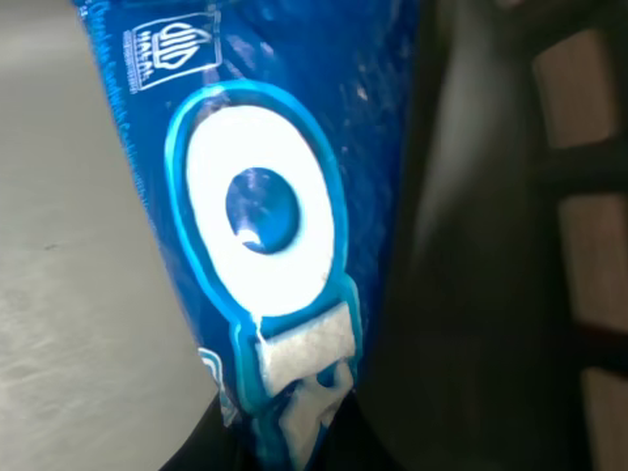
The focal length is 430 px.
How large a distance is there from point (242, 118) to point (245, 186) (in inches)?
0.41

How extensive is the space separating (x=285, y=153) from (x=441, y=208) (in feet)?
0.182

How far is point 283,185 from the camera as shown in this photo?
0.065m

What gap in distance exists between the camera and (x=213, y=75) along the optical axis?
0.207ft

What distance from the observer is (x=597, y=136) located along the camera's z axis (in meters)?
0.085

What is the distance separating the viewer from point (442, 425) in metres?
0.108

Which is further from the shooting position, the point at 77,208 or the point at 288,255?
the point at 77,208

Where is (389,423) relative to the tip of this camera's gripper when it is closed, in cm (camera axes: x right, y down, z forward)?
(2.8, 1.2, 1.1)

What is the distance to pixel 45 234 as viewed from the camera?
0.293 feet

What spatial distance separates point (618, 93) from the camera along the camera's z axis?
0.080 meters

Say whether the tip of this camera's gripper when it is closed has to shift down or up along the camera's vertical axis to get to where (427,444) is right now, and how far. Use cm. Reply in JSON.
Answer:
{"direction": "down", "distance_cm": 1.8}

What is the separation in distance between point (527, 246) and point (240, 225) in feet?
0.252

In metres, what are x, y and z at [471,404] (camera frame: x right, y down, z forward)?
(0.039, 0.042, 0.108)

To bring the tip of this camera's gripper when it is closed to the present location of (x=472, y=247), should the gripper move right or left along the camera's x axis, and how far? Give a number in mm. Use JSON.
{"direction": "right", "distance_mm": 48}

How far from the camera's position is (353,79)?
0.069 m

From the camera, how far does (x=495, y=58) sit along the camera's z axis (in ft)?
0.338

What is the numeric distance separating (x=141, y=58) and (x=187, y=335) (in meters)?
0.060

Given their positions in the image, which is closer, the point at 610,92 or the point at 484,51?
the point at 610,92

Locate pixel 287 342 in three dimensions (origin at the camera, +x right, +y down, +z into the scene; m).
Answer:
(-0.004, 0.016, 0.065)

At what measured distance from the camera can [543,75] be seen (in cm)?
9.5

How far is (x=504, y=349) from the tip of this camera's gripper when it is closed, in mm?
58

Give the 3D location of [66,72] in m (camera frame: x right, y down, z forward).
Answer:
(-0.055, -0.036, 0.089)

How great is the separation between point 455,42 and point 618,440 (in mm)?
92

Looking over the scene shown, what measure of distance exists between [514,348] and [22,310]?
11.6cm
